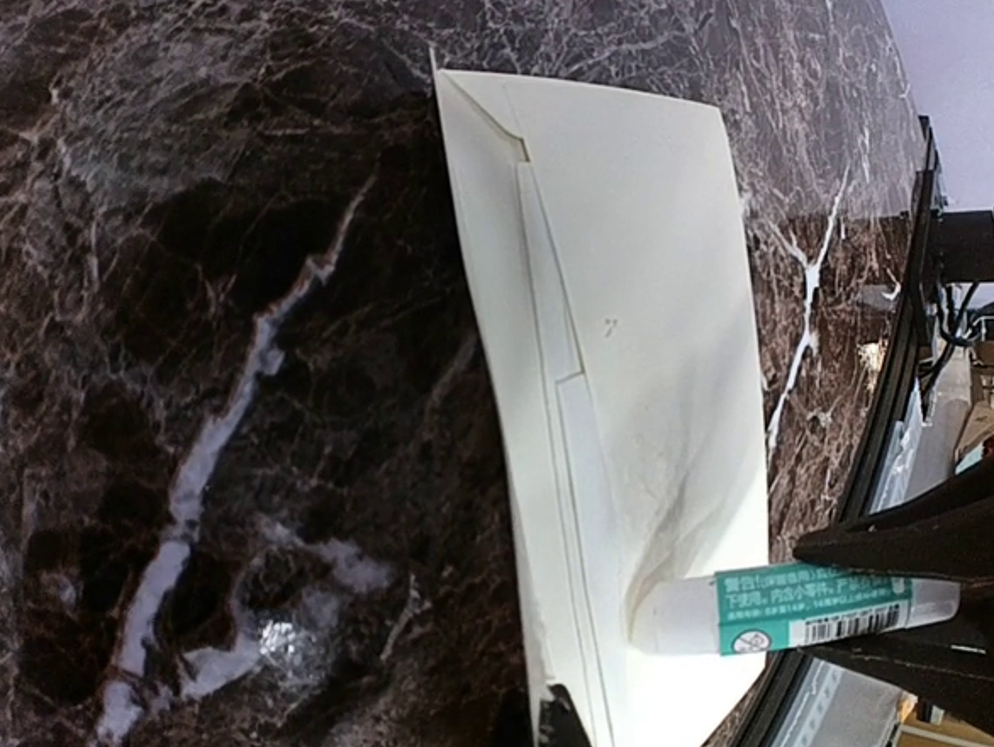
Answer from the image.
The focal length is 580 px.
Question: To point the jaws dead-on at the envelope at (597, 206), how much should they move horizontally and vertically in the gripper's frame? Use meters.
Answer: Right by 0.014 meters and up by 0.075 meters.

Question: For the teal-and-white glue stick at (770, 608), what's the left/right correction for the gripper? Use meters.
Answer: Right by 0.058 meters.

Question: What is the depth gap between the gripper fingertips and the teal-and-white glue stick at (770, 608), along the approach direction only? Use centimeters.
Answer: 3.4 centimeters.

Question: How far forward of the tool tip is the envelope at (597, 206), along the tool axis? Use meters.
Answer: 0.076 meters.

